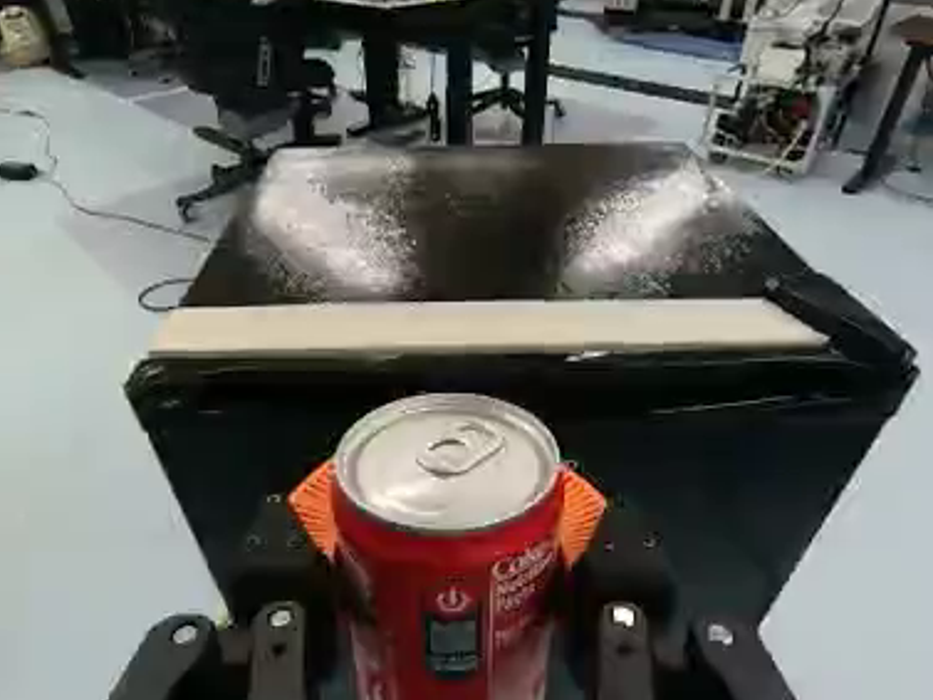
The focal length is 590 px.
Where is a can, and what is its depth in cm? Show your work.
Pixel: (444, 478)
Opposite edges: (352, 593), (548, 593)
Size in pixels = 548 - 352 = 196 px
Real size ≈ 4.8 cm
Distance = focal length × real size / size in pixels = 590 × 4.8 / 196 = 14.4 cm
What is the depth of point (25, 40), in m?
4.454
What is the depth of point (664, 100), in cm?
384.3
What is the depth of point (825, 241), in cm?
229.7
